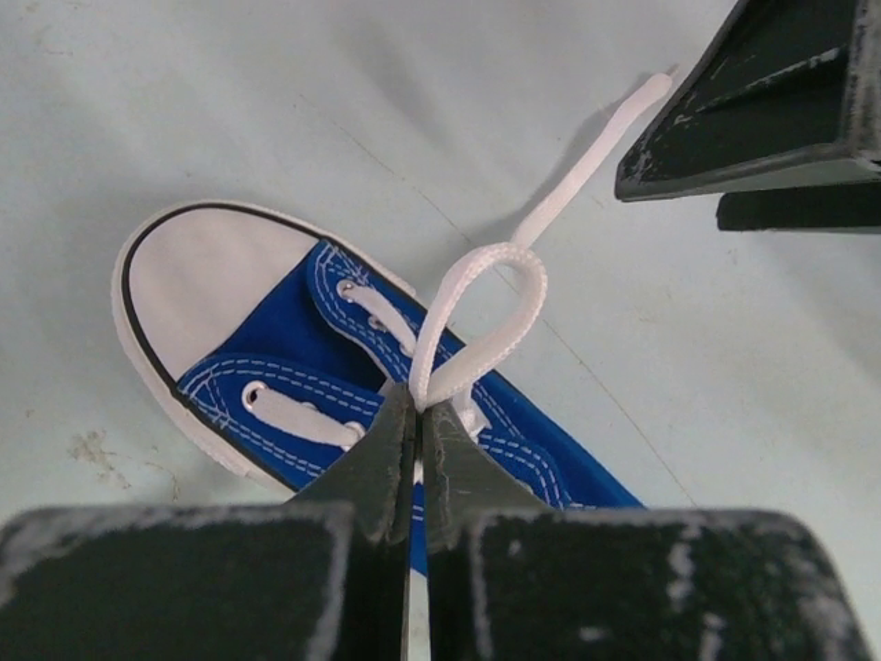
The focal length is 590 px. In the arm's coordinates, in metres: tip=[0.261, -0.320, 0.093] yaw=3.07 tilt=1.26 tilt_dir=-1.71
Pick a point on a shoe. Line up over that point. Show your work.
Shoe: at (270, 324)
Spot straight below the gripper: (421, 402)
Offset right in the picture ≈ -0.042 m
Offset up in the picture ≈ 0.034 m
Picture right, in the arm's axes = (cos(yaw), sin(yaw)) = (cos(3.07), sin(3.07)) = (-0.997, 0.072)
Picture up, in the arm's axes = (-sin(yaw), cos(yaw)) = (-0.072, -0.997)
Move = offset right * picture right + offset up * picture up = -0.042 * (-0.997, 0.072) + 0.034 * (-0.072, -0.997) = (0.039, -0.037) m
Goal = tip + move = (0.261, -0.320) + (0.039, -0.037) = (0.300, -0.357) m
Distance to move = sqrt(0.039^2 + (-0.037)^2) = 0.054 m
Lined up already (within 0.02 m)? 0.054 >= 0.02, so no
